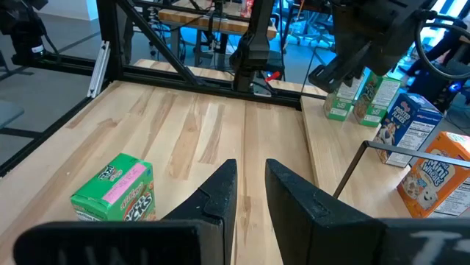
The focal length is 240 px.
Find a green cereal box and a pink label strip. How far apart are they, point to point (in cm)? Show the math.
Green cereal box: at (114, 198), depth ≈ 22.5 cm
Pink label strip: at (123, 184), depth ≈ 23.8 cm
Offset in the image plane ≈ 1.0 cm
Depth offset = 23.8 - 22.5 = 1.3 cm
Total distance = √(offset in the image plane² + depth offset²) = √(1.0² + 1.3²) = 1.6 cm
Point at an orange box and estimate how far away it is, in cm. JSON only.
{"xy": [433, 188], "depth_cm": 33.3}
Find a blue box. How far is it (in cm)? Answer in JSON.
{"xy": [413, 118], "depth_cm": 40.4}
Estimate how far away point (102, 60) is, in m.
0.606
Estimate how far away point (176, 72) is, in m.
0.733
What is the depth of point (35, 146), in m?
0.425
